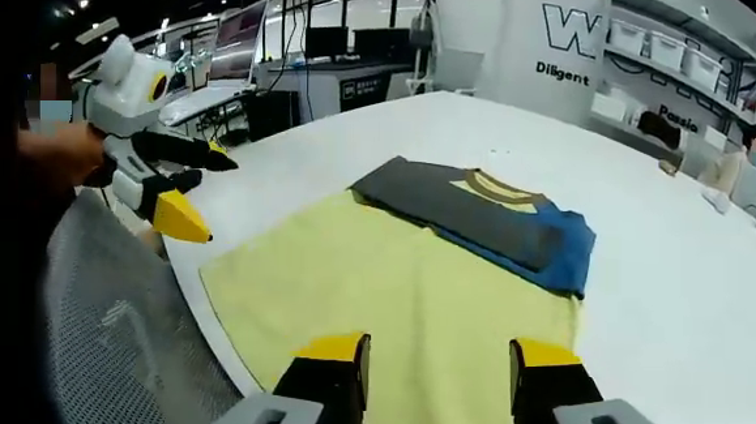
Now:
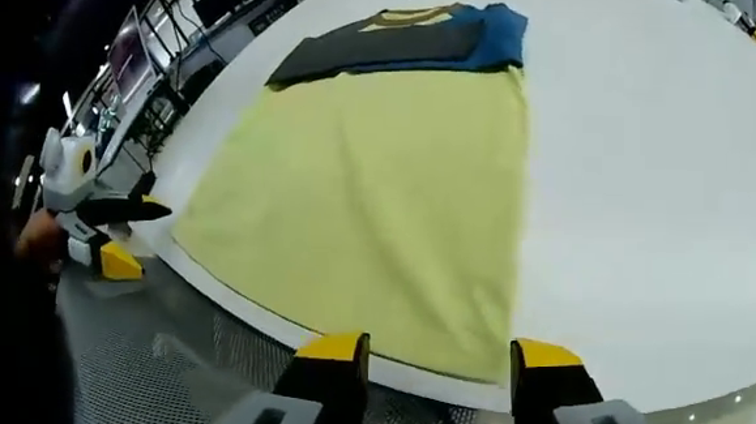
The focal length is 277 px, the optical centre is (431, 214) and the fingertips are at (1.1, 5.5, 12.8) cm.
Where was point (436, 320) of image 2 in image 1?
out of view
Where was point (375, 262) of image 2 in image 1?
out of view
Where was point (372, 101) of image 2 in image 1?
[450, 279]
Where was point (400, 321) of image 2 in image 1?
out of view
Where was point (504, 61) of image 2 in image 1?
[570, 291]
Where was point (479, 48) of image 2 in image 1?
[553, 264]
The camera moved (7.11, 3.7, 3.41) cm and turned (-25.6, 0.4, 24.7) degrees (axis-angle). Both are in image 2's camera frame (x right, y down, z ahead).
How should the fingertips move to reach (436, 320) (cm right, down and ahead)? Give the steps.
Match in image 1: out of view, so can't triangulate
Depth ≈ 13.9 cm
Right of the camera ≈ 0.3 cm
Down from the camera ≈ 5.6 cm
Offset = (right, down, depth) - fingertips = (0.3, 5.6, 13.9) - (1.1, 5.5, 12.8) = (-0.8, 0.1, 1.1) cm
Would closing now pinch that exact spot? maybe
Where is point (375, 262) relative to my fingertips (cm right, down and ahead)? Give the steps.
Match in image 1: out of view, so can't triangulate
Depth ≈ 16.1 cm
Right of the camera = (x - centre x) * depth / focal length = (375 - 431) * 16.1 / 277 = -3.3 cm
Down from the camera = (y - centre y) * depth / focal length = (262 - 214) * 16.1 / 277 = 2.8 cm
Offset = (right, down, depth) - fingertips = (-3.3, 2.8, 16.1) - (1.1, 5.5, 12.8) = (-4.4, -2.7, 3.3) cm
Would closing now pinch that exact spot? no
